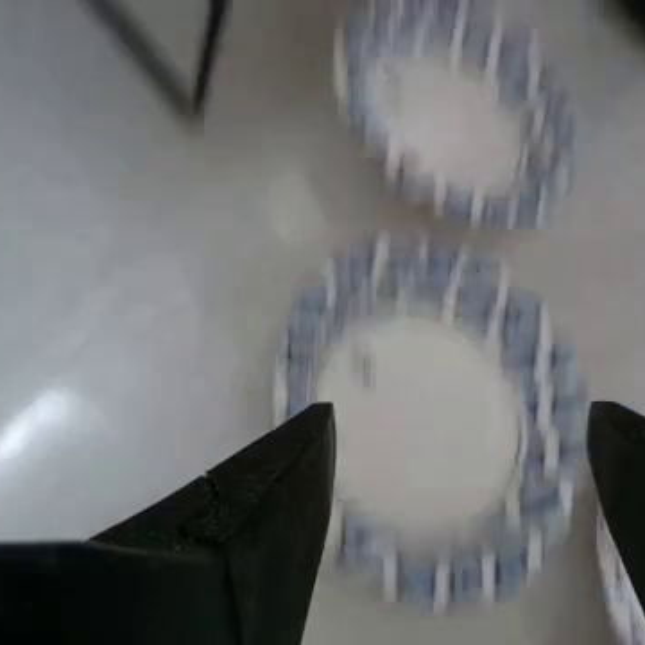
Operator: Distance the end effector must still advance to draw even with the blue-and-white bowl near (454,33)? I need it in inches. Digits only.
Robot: 15.0
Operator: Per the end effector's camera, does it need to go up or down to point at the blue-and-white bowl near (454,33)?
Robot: up
